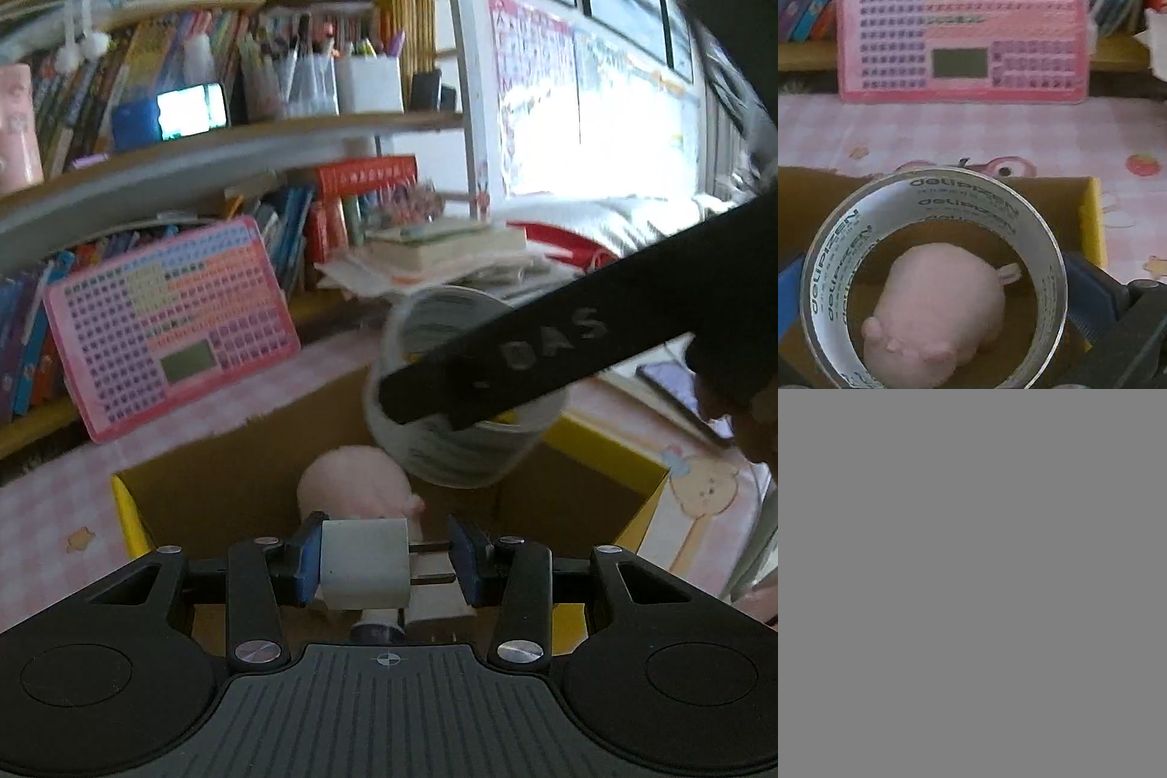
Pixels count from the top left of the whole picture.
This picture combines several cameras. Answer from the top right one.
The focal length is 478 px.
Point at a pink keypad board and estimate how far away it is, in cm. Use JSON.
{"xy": [963, 15], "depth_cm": 57.3}
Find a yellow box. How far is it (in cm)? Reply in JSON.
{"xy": [1089, 226], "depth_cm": 25.6}
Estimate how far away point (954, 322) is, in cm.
25.3
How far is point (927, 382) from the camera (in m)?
0.248
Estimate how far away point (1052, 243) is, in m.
0.127
